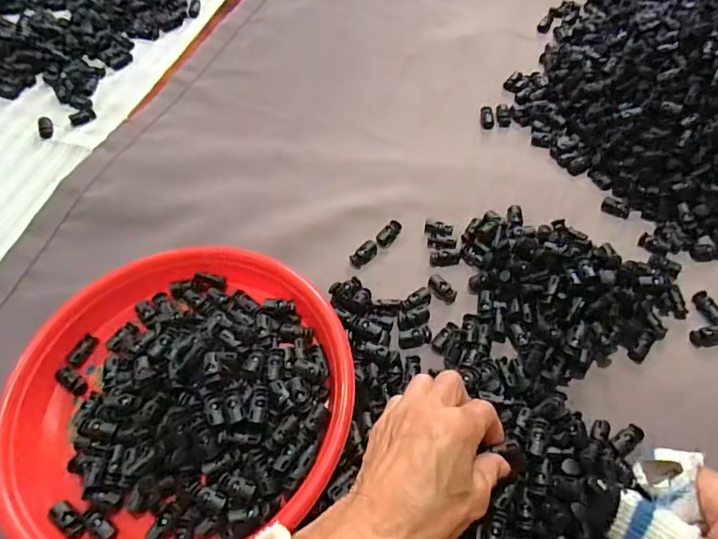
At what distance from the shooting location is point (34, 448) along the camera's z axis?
39.0cm

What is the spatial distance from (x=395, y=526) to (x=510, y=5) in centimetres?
67.5

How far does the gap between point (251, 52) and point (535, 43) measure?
359 millimetres

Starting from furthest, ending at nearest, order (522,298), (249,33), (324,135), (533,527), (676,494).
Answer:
(249,33)
(324,135)
(522,298)
(533,527)
(676,494)

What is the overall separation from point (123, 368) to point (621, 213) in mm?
469

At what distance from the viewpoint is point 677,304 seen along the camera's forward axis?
426 mm

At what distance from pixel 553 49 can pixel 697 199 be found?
27.1cm

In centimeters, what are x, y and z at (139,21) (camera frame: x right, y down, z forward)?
(-28.4, -32.2, 67.3)

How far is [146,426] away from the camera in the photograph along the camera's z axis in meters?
0.38

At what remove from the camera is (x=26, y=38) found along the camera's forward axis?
24.65 inches

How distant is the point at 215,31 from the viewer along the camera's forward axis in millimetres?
672

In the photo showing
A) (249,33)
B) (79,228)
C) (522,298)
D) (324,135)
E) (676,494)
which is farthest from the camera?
(249,33)

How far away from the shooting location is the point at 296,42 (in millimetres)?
641

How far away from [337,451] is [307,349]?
90 mm

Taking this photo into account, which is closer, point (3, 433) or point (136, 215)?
point (3, 433)

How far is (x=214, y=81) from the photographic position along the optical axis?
2.029 ft

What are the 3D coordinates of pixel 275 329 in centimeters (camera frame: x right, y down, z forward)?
(-6.9, 4.9, 42.4)

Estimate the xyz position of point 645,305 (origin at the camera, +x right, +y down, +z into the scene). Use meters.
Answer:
(0.246, 0.031, 0.422)

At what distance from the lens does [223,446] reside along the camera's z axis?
365 mm

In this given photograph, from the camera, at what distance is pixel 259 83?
2.007 feet

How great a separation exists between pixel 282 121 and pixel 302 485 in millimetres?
387

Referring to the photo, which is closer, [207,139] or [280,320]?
[280,320]

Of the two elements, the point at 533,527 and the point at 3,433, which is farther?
the point at 3,433
